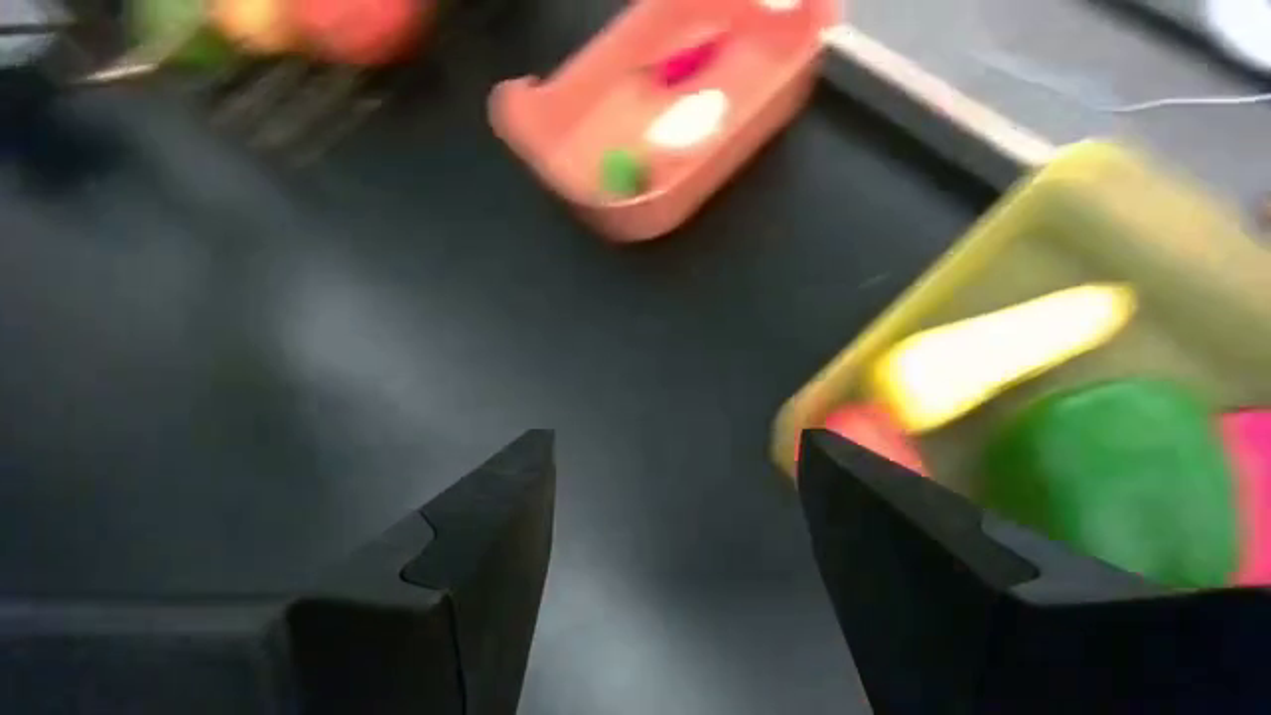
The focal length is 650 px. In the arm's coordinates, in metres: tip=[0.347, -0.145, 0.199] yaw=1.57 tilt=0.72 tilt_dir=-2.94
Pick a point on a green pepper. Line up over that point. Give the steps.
Green pepper: pixel (1113, 469)
Where the gripper would land: (728, 540)
Error right in the picture ≈ 0.132 m
Error up in the picture ≈ 0.018 m
Picture right, in the arm's axes = (cos(yaw), sin(yaw)) = (cos(1.57), sin(1.57)) = (0.001, 1.000)
Picture up, in the arm's axes = (-sin(yaw), cos(yaw)) = (-1.000, 0.001)
Move = error right × picture right + error up × picture up = 0.132 × (0.001, 1.000) + 0.018 × (-1.000, 0.001) = (-0.018, 0.132) m
Goal = tip + move = (0.347, -0.145) + (-0.018, 0.132) = (0.329, -0.013) m
Distance to move = √((-0.018)² + 0.132²) = 0.133 m
Lined up to begin with (within 0.02 m)? 0.133 ≥ 0.02, so no
